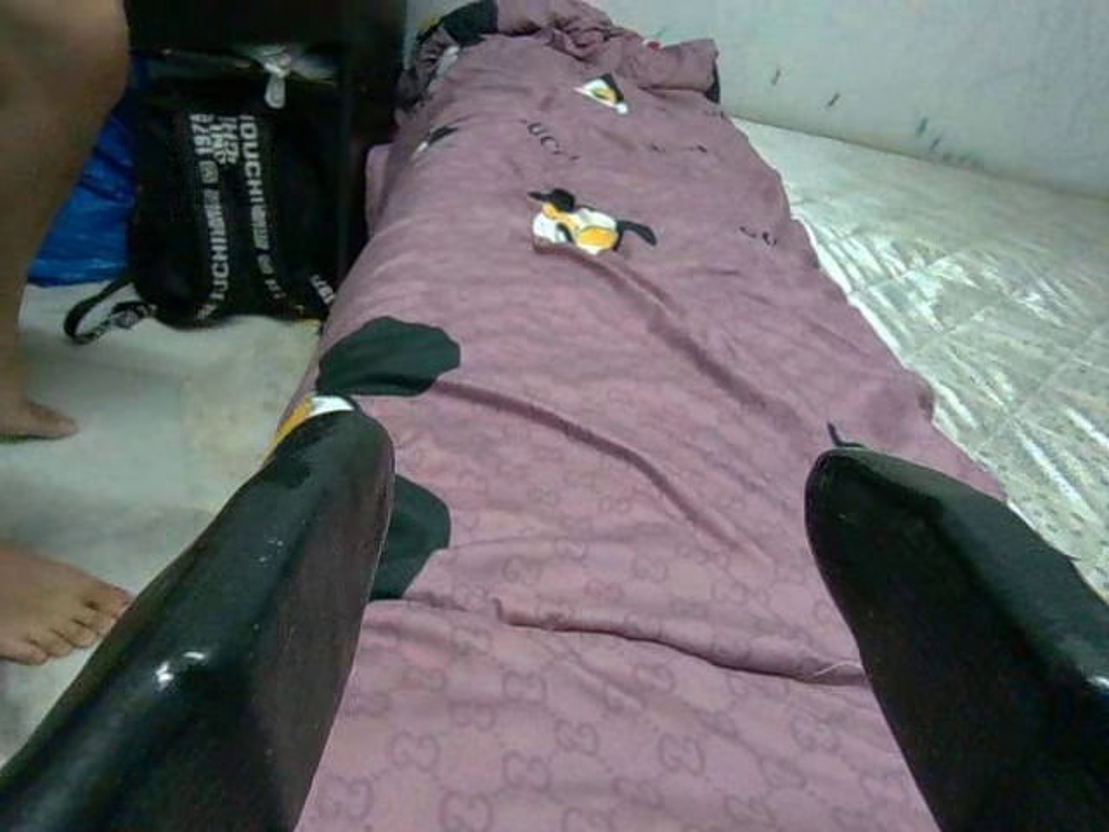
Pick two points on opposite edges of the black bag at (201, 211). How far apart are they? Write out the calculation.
Real size: about 33.8 cm
Edge pixels: (201, 80), (201, 324)
Size in the image = 324 - 80 = 244 px
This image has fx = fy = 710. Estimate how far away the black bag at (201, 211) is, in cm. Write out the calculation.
Depth = focal length * real size / size in the image = 710 * 33.8 / 244 = 98.4 cm
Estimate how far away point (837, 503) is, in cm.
9.2
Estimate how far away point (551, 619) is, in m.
0.278
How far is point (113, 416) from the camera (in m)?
0.903
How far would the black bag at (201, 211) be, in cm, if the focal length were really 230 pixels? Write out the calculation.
Depth = focal length * real size / size in the image = 230 * 33.8 / 244 = 31.9 cm
